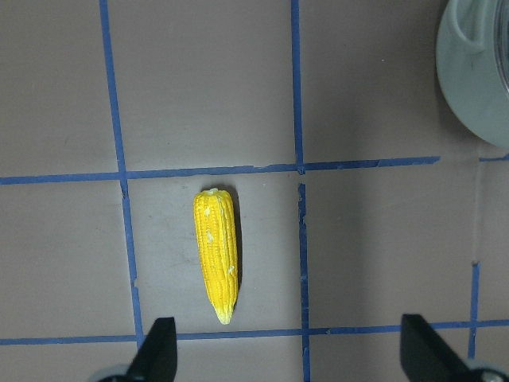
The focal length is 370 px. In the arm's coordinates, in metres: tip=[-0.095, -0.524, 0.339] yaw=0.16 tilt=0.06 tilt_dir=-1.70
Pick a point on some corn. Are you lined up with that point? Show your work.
Corn: pixel (215, 222)
Going straight down, the gripper lands at: (269, 194)
Offset right in the image ~ -0.069 m
Offset up in the image ~ -0.026 m
Image right, in the arm's axes = (cos(yaw), sin(yaw)) = (cos(0.16), sin(0.16)) = (0.987, 0.159)
Image up, in the arm's axes = (-sin(yaw), cos(yaw)) = (-0.159, 0.987)
Move = offset right * image right + offset up * image up = -0.069 * (0.987, 0.159) + (-0.026) * (-0.159, 0.987) = (-0.064, -0.037) m
Goal = tip + move = (-0.095, -0.524) + (-0.064, -0.037) = (-0.159, -0.561) m
Length of the move = sqrt((-0.064)**2 + (-0.037)**2) = 0.074 m
Lined up (within 0.02 m)? 0.074 >= 0.02, so no
